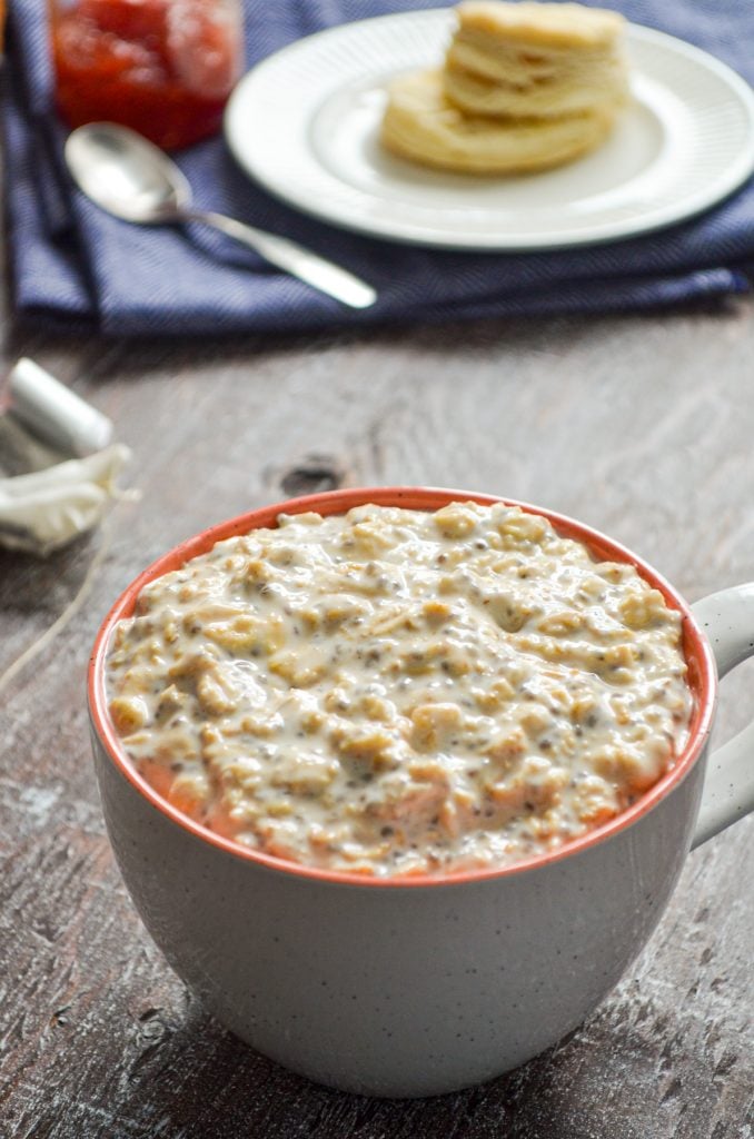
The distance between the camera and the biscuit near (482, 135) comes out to 75 cm.
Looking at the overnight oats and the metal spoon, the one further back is the metal spoon.
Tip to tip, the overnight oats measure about 12 cm.
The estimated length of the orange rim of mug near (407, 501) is 13 cm.
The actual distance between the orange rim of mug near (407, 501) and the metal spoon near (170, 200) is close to 28 cm.
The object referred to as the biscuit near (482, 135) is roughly 7 cm long.
